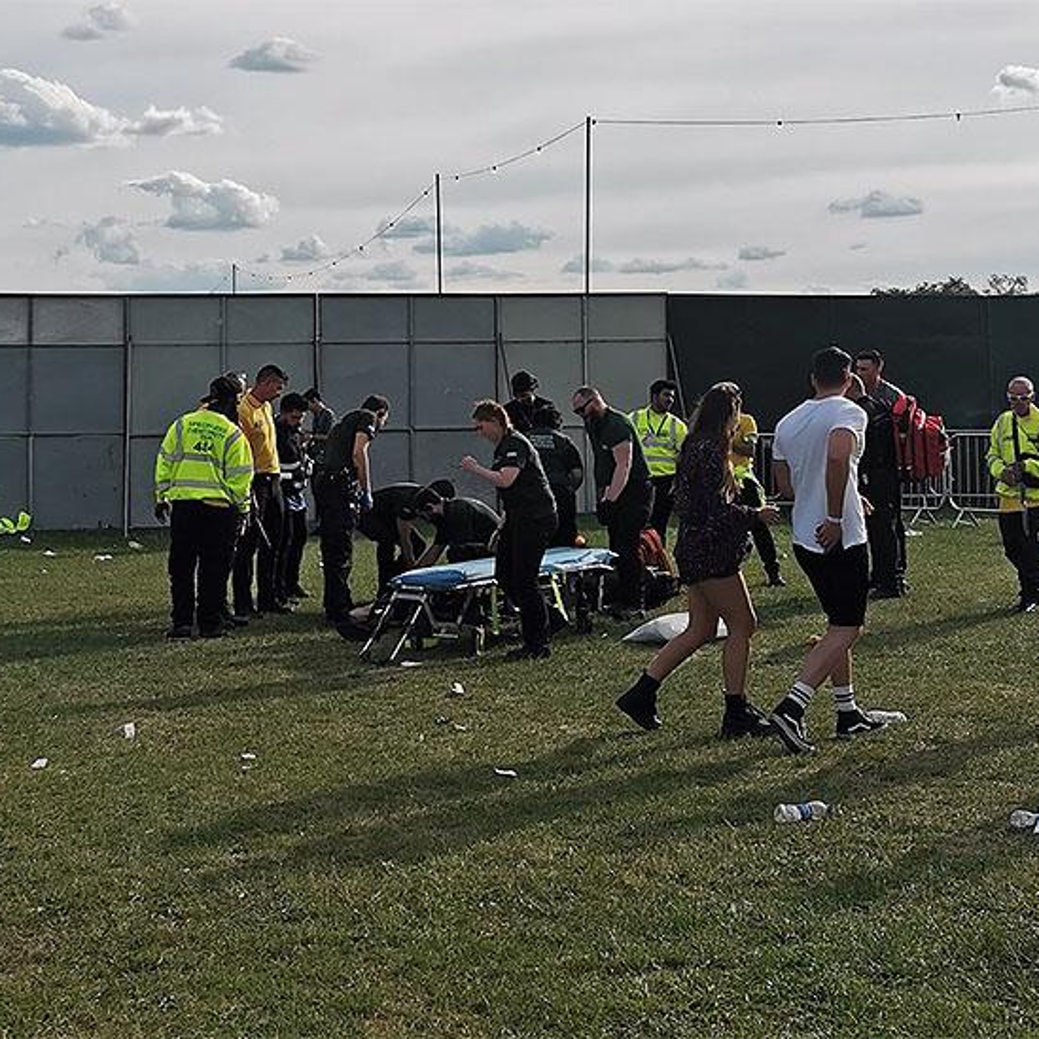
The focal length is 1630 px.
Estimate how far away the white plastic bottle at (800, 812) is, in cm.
614.1
